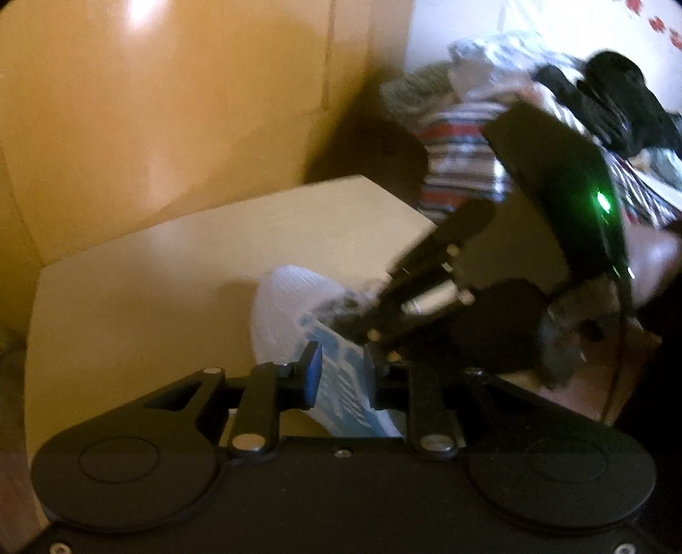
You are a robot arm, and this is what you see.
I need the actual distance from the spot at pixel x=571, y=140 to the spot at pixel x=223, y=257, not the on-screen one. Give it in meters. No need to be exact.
Roughly 0.41 meters.
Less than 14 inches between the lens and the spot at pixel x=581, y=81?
No.
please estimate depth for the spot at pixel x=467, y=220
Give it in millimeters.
Roughly 185 millimeters.
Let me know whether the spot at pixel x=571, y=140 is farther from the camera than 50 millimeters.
Yes.
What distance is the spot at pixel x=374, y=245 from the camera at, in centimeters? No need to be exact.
Roughly 46 centimeters.
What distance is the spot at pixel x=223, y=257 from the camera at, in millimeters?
Roughly 409 millimeters.
